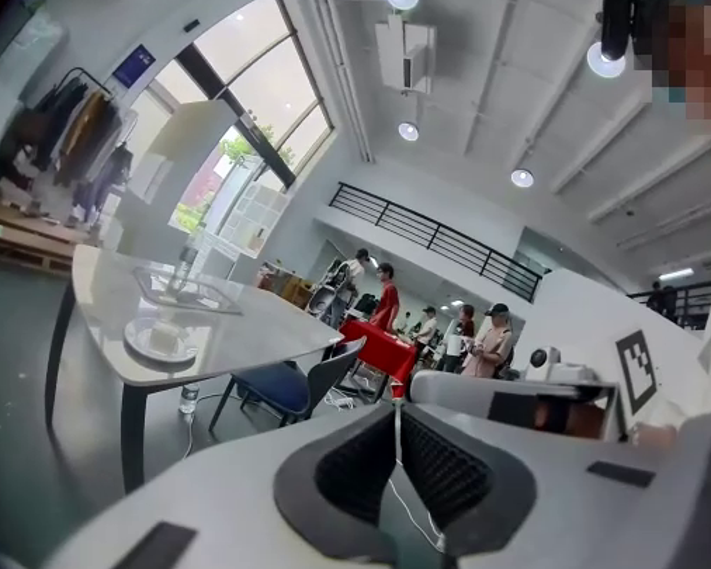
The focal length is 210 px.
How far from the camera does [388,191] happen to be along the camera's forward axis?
221.75 inches

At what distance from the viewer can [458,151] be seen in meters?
5.073

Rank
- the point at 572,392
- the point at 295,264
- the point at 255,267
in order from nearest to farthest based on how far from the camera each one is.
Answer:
the point at 572,392
the point at 255,267
the point at 295,264

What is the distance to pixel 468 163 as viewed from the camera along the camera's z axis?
525.4cm

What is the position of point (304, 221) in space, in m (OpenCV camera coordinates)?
(-1.339, -1.625, 5.439)

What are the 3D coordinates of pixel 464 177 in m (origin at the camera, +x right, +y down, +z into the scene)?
(2.988, -3.131, 5.224)

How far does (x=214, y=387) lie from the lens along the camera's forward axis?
1.287 metres

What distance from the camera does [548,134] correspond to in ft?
10.157

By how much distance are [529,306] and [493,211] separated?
2.758 meters

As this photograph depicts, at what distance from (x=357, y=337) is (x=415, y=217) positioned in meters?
4.325

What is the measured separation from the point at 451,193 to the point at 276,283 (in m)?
5.074

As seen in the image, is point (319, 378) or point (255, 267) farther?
point (255, 267)

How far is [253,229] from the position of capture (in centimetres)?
347.1

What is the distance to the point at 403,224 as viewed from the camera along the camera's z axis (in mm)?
5377

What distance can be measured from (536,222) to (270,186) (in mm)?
6889

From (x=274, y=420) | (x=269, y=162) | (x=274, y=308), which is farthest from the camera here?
(x=269, y=162)

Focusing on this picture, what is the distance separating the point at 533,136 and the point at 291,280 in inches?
264.17

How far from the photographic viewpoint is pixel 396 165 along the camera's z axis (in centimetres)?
575.0

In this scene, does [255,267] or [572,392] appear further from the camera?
[255,267]

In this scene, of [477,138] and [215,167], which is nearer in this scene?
[215,167]

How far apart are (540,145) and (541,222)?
2152mm

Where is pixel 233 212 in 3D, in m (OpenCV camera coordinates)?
(-2.190, -1.279, 3.586)

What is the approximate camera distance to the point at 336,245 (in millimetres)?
7259
